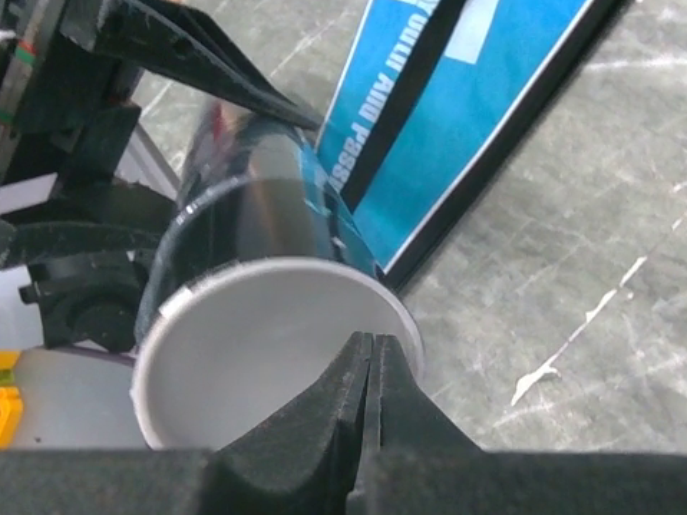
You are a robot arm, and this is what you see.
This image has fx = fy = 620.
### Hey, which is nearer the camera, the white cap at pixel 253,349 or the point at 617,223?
The white cap at pixel 253,349 sits closer.

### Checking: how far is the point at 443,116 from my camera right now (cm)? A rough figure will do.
40 centimetres from the camera.

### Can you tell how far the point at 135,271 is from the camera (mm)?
The point at 135,271 sits about 454 millimetres away.

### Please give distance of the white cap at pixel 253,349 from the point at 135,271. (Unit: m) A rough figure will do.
About 0.33 metres apart.

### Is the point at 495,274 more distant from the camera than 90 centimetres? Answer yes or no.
no

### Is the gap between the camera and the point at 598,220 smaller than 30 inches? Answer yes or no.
yes

